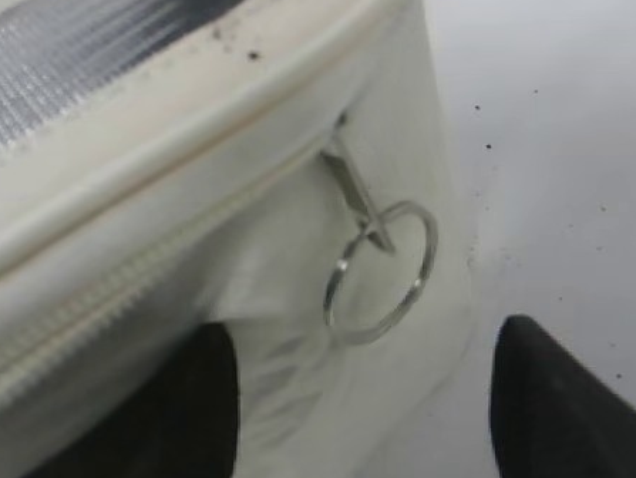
Please determine whether the spot at pixel 433,444 is closer to the camera than the spot at pixel 103,441. Reply YES or NO.
NO.

I want to know how far the spot at pixel 225,367 is from the camera. [inches] Number only.
4.4

I'd like the distance from the camera to the spot at pixel 579,433. [inches] Number only.
3.2

Can you tell how far the spot at pixel 528,440 is from the camera? [inches] Number only.
3.9

